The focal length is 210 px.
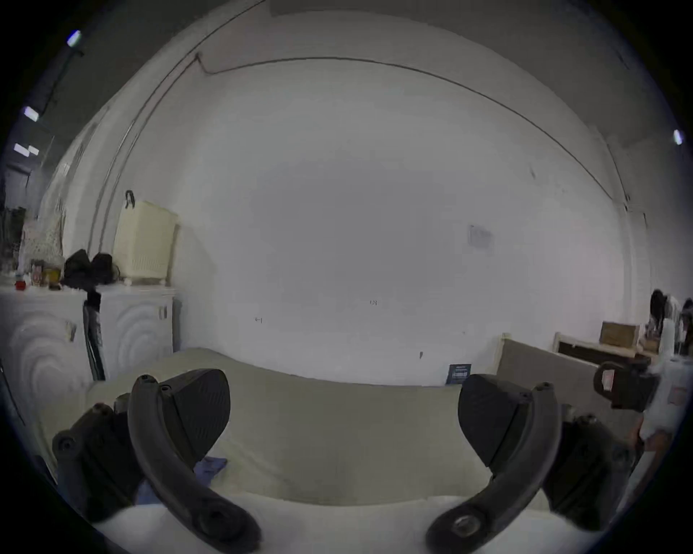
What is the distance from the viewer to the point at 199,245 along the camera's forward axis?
96.9cm

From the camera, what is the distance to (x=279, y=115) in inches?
38.12

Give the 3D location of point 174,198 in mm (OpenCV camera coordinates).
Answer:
(-1090, -502, 930)

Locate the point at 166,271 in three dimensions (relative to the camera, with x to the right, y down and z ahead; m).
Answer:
(-1.087, -0.041, 0.923)

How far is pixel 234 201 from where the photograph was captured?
980 millimetres

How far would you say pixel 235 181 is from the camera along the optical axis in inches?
38.56

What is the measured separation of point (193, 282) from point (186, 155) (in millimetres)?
871

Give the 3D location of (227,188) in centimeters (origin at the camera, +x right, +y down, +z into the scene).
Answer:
(-68.9, -51.3, 98.0)

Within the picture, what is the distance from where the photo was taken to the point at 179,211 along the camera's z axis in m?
0.94

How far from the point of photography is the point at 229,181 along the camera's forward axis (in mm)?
979

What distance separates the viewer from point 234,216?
98.1 centimetres

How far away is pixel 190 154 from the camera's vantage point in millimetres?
939

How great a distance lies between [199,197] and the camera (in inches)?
37.97
